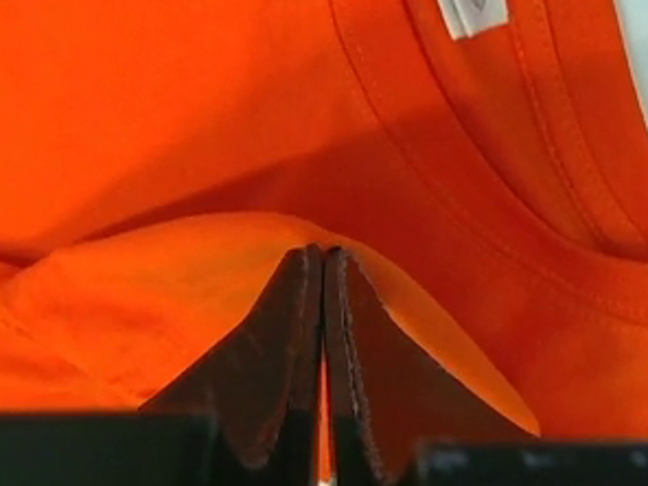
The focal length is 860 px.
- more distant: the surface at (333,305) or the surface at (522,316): the surface at (522,316)
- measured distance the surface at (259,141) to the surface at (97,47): 60 millimeters
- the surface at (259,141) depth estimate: 267 millimeters
